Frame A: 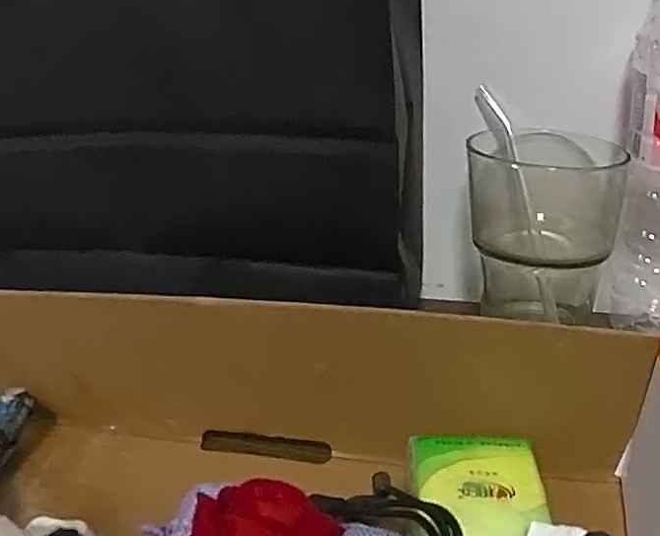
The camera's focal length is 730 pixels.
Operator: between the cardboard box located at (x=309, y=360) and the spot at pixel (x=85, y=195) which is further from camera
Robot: The spot at pixel (x=85, y=195).
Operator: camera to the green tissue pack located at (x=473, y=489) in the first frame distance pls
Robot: 25.4 centimetres.
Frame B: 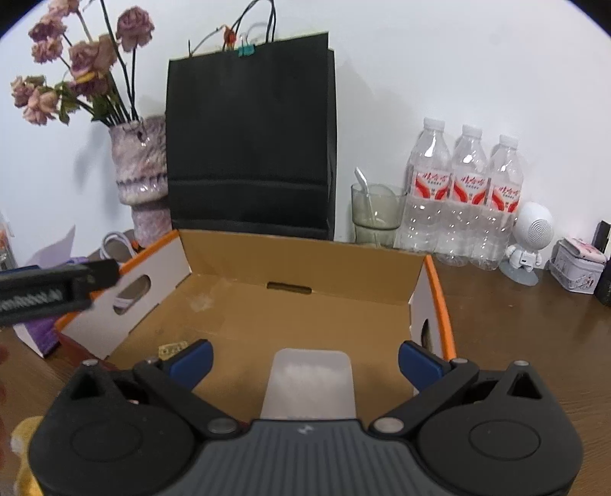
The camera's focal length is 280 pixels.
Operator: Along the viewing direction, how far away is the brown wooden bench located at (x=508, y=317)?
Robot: 31.4 centimetres.
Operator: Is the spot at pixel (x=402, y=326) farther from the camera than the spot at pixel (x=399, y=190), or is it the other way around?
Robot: The spot at pixel (x=399, y=190).
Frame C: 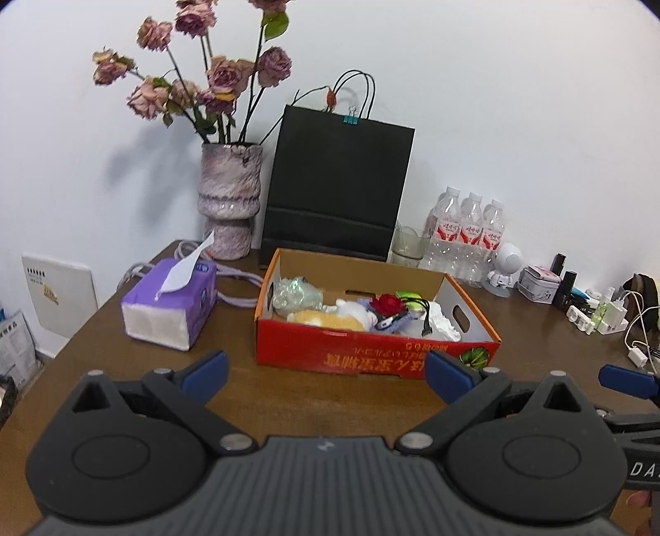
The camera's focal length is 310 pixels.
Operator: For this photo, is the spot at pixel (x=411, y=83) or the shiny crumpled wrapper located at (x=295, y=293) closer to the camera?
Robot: The shiny crumpled wrapper located at (x=295, y=293).
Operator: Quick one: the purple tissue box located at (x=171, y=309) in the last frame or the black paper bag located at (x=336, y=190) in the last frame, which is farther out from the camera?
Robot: The black paper bag.
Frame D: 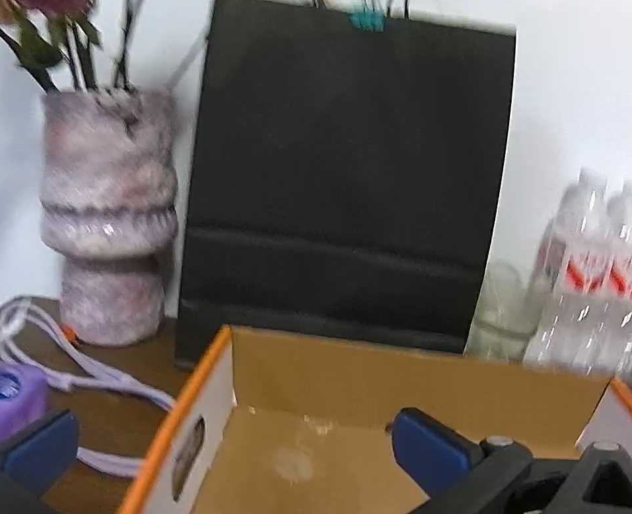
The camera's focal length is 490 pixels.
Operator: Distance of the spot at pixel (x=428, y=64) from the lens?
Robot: 37.5 centimetres.
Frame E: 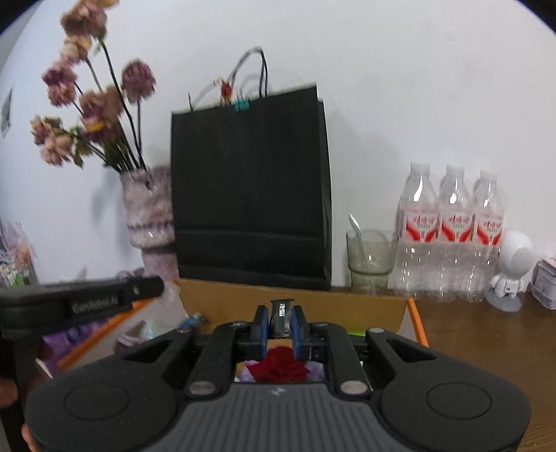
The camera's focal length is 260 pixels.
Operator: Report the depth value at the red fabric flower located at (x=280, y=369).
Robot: 22.7 centimetres.
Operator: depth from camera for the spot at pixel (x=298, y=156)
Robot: 32.0 centimetres.
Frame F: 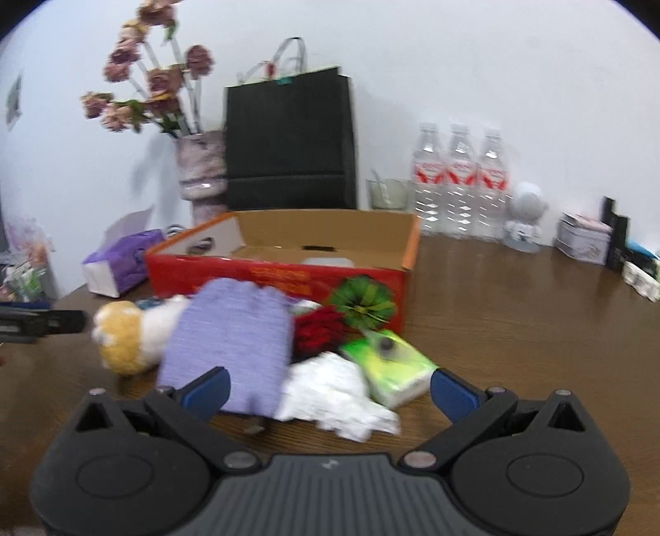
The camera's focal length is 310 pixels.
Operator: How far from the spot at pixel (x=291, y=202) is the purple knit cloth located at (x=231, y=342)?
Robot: 41.0 centimetres.
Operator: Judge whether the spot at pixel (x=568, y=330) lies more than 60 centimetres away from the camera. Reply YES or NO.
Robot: NO.
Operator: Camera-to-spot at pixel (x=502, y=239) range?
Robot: 55.1 centimetres.
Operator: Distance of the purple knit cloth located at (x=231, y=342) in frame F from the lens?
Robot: 22.2 centimetres.
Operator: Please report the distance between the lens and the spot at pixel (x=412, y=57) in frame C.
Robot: 54.7 centimetres.
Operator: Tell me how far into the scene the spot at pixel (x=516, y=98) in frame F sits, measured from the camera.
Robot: 43.8 centimetres.
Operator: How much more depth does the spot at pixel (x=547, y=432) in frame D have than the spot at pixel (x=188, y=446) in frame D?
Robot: 11.3 centimetres.
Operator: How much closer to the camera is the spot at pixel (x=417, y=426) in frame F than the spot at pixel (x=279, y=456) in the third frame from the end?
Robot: 13.7 centimetres.
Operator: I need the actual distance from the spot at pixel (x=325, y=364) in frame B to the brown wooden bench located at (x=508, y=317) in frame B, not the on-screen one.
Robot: 28.1 centimetres.
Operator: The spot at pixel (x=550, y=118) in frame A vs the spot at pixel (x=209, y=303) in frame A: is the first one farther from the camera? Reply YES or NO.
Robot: YES.
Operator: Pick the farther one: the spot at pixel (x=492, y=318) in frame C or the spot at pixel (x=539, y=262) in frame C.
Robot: The spot at pixel (x=539, y=262) in frame C.
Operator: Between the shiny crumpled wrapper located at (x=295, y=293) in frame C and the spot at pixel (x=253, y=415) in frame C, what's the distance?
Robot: 20.1 centimetres.
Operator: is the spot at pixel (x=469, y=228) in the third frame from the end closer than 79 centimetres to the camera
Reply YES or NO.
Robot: YES.
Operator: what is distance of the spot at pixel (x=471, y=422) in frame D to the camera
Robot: 38.0 centimetres.
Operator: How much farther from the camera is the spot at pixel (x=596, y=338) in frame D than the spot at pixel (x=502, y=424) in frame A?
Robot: 21.4 centimetres.
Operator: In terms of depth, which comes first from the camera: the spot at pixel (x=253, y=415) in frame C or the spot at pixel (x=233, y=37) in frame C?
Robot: The spot at pixel (x=253, y=415) in frame C.
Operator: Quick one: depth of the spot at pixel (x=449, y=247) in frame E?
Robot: 35.0 centimetres.
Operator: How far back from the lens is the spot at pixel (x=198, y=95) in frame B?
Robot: 33.0 centimetres.
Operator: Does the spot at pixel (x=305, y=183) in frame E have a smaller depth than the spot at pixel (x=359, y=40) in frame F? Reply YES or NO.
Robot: YES.
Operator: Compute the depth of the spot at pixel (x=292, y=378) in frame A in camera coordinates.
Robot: 30.5 centimetres.
